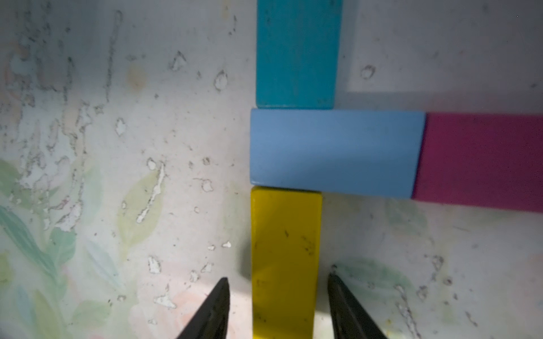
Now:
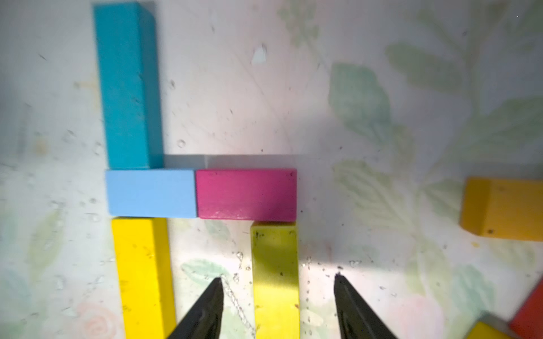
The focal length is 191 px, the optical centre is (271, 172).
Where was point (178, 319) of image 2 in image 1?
[315, 334]
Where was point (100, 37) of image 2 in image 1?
out of view
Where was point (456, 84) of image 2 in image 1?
out of view
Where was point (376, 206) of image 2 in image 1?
out of view
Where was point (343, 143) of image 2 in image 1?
out of view
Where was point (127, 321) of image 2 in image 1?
[259, 334]
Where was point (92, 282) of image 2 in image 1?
[197, 270]
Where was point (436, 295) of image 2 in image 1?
out of view
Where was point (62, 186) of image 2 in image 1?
[163, 139]
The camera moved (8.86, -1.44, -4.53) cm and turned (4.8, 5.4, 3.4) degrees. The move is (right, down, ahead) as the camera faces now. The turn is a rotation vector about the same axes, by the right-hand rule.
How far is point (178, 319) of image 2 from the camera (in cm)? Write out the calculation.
Same point in image 1: (315, 334)
Lens distortion: small, but non-square pixels can throw off triangulation
Depth by eye: about 14.2 cm
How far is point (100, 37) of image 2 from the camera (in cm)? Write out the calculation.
Same point in image 1: out of view, so can't triangulate
Depth by eye: about 11.0 cm
